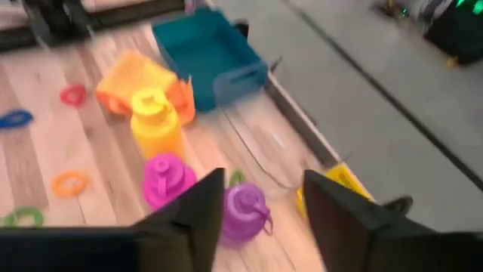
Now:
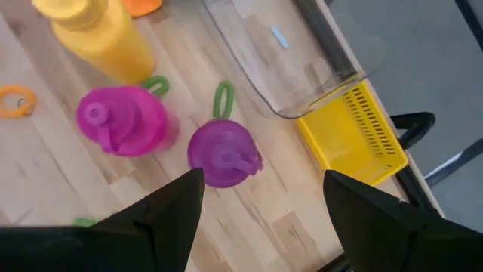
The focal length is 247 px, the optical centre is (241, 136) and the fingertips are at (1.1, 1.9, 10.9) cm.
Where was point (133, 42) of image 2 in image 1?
[177, 137]
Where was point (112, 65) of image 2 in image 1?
[160, 151]
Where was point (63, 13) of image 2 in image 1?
[147, 112]
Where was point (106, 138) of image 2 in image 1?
[164, 184]
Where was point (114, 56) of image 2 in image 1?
[163, 144]
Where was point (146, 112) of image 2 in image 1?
[187, 174]
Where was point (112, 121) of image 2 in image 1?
[169, 173]
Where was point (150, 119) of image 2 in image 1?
[189, 180]
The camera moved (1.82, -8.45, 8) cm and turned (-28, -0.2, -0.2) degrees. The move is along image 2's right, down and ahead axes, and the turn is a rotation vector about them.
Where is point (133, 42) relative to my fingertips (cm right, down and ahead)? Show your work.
Same point in image 1: (177, 137)
Lens distortion: small
Corrected for the turn = (177, 137) rotated by (28, 0.2, 0.2) degrees = (170, 6)
Disparity in x = 170 - 133 = 37 px
Pixels from centre = 170 - 241 = -71 px
Depth = (focal length * move right - pixels from centre * move ahead) / disparity = (247 * 1.82 - (-71) * 8) / 37 = (449.54 - (-568)) / 37 = 1017.54 / 37 = 27.5 cm
Right of the camera ~ -12.2 cm
Down from the camera ~ -10.6 cm
Offset = (right, down, depth) - fingertips = (-12.2, -10.6, 27.5) - (1.1, 1.9, 10.9) = (-13.3, -12.5, 16.6) cm
Between the fingers? no
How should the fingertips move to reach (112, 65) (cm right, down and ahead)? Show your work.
Same point in image 1: (160, 151)
Lens distortion: small
Corrected for the turn = (160, 151) rotated by (28, 0.2, 0.2) degrees = (153, 23)
Disparity in y = 23 - 65 = -42 px
Pixels from centre = 23 - 136 = -113 px
Depth = (focal length * move down - pixels from centre * move ahead) / disparity = (247 * (-8.45) - (-113) * 8) / (-42) = (-2087.15 - (-904)) / (-42) = -1183.15 / (-42) = 28.2 cm
Right of the camera ~ -14.9 cm
Down from the camera ~ -8.3 cm
Offset = (right, down, depth) - fingertips = (-14.9, -8.3, 28.2) - (1.1, 1.9, 10.9) = (-16.0, -10.2, 17.3) cm
Between the fingers? no
